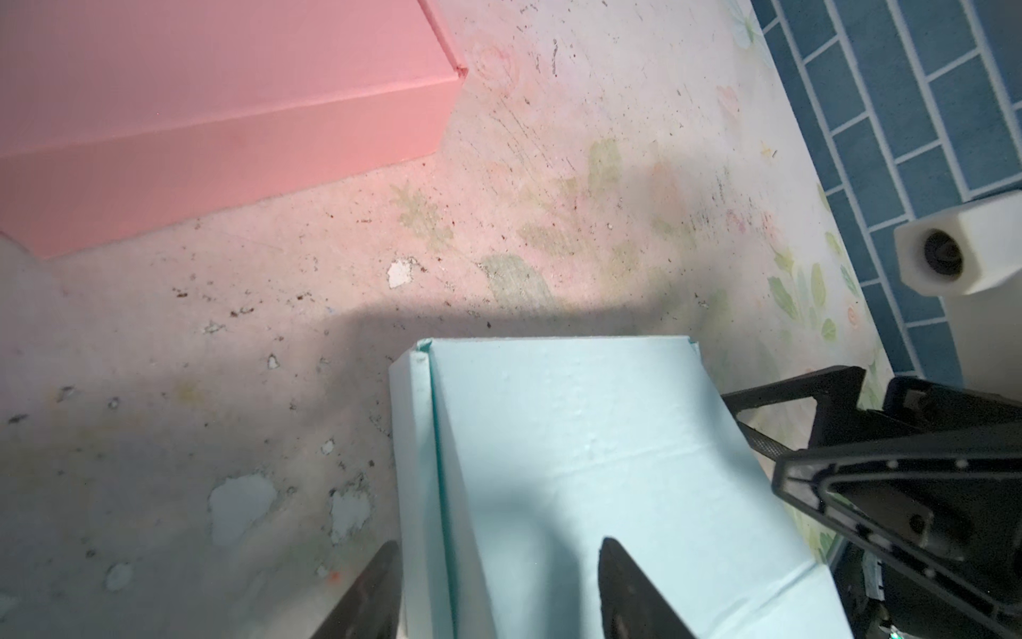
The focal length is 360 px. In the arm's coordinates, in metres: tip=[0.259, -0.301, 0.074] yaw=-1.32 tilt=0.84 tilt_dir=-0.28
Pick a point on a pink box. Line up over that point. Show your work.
Pink box: at (179, 109)
Spot straight below the gripper: (491, 556)
Error right in the picture: about -0.085 m
Error up in the picture: about 0.111 m
Picture right, in the arm's axes = (cos(yaw), sin(yaw)) = (cos(-1.32), sin(-1.32)) = (0.248, -0.969)
Picture up, in the arm's axes = (-sin(yaw), cos(yaw)) = (0.969, 0.248)
Move = error right * picture right + error up * picture up = -0.085 * (0.248, -0.969) + 0.111 * (0.969, 0.248) = (0.086, 0.110) m
Goal = tip + move = (0.259, -0.301) + (0.086, 0.110) = (0.345, -0.191) m
Distance to move = sqrt(0.086^2 + 0.110^2) = 0.140 m
Lined up before the move (within 0.02 m)? 0.140 >= 0.02, so no
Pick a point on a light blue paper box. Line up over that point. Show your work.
Light blue paper box: at (587, 433)
Spot straight below the gripper: (491, 556)
Error right in the picture: about 0.043 m
Error up in the picture: about 0.029 m
Picture right, in the arm's axes = (cos(yaw), sin(yaw)) = (cos(-1.32), sin(-1.32)) = (0.248, -0.969)
Picture up, in the arm's axes = (-sin(yaw), cos(yaw)) = (0.969, 0.248)
Move = error right * picture right + error up * picture up = 0.043 * (0.248, -0.969) + 0.029 * (0.969, 0.248) = (0.039, -0.034) m
Goal = tip + move = (0.259, -0.301) + (0.039, -0.034) = (0.298, -0.335) m
Distance to move = sqrt(0.039^2 + (-0.034)^2) = 0.052 m
Lined up before the move (within 0.02 m)? 0.052 >= 0.02, so no
